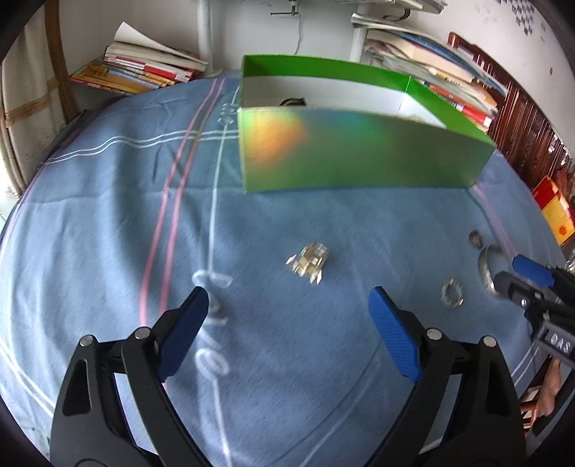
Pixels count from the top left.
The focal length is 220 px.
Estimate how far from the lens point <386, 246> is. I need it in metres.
0.153 metres.

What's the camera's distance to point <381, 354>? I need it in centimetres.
10.8 centimetres.

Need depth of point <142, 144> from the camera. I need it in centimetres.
21.4 centimetres.

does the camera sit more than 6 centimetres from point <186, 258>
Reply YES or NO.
YES.

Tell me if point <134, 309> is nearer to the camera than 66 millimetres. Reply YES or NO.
NO.

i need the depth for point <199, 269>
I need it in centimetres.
13.3 centimetres.

